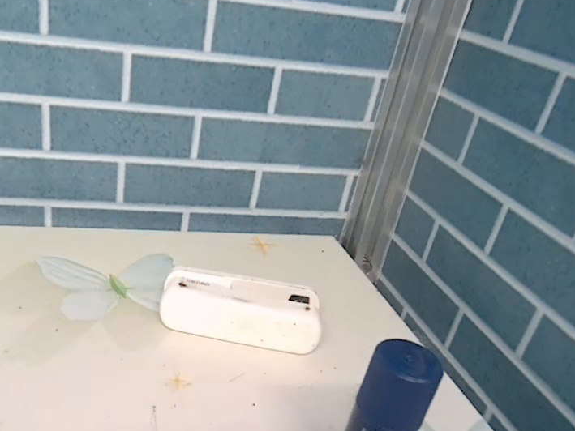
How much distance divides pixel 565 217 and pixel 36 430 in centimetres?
34.9

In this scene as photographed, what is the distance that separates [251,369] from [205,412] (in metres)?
0.053

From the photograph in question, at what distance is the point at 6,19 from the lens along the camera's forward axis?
15.75 inches

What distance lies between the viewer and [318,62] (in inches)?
19.85

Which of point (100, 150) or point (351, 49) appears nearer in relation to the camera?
point (100, 150)

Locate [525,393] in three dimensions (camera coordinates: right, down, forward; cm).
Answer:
(16.2, 11.9, 40.9)

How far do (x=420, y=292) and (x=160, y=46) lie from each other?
0.299 m

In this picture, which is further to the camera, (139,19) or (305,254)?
(305,254)

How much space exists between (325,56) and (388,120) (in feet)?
0.263

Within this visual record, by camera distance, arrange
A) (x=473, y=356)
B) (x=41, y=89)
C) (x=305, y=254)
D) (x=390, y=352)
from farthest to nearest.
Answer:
(x=305, y=254)
(x=473, y=356)
(x=41, y=89)
(x=390, y=352)

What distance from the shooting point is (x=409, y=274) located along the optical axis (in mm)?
541

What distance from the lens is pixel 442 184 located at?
0.508 m

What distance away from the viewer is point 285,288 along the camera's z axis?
384 millimetres

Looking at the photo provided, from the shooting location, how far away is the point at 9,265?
373mm

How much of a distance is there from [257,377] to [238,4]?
0.275 metres

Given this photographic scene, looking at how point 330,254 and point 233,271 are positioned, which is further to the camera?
point 330,254

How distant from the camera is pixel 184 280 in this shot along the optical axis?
0.355m

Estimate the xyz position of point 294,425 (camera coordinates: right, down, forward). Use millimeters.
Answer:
(4, 112, 304)

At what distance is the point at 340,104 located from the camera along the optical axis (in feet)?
1.733

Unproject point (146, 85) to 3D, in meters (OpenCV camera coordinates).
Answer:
(-0.118, -0.098, 0.457)

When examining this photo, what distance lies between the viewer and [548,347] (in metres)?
0.397

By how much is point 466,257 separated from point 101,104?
1.035 feet

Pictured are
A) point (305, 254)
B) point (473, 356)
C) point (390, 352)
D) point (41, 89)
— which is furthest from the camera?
point (305, 254)
